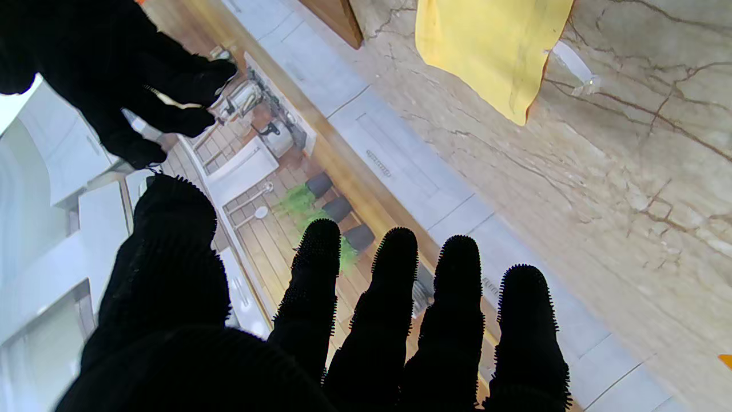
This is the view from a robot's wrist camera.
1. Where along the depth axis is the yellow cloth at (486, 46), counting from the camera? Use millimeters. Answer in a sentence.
The yellow cloth at (486, 46) lies at roughly 261 millimeters from the camera.
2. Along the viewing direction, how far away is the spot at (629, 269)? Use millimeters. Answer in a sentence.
The spot at (629, 269) lies at roughly 301 millimeters from the camera.
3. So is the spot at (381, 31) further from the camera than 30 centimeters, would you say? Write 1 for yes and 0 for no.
1
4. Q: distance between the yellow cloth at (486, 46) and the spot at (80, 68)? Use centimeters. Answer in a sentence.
The 3D distance between the yellow cloth at (486, 46) and the spot at (80, 68) comes to 30.6 centimeters.
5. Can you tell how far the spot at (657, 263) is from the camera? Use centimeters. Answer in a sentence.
Relative to the camera, the spot at (657, 263) sits at a depth of 25.9 centimeters.
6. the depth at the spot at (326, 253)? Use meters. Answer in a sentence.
From where the picture was taken, the spot at (326, 253) is about 0.125 meters away.
